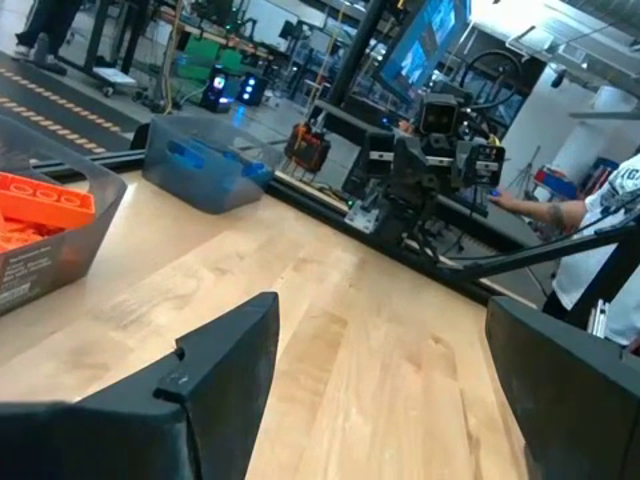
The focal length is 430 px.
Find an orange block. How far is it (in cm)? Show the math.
Position in the image: (31, 200)
Edges: (38, 223), (48, 184)
Apparent size = √((48 − 38)² + (223 − 184)²) = 40 px
Physical size ≈ 3.2 cm
Distance from the camera = focal length × physical size / apparent size = 430 × 3.2 / 40 = 34.4 cm
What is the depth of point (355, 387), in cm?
39.7
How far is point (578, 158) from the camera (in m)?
5.223
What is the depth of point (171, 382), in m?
0.064
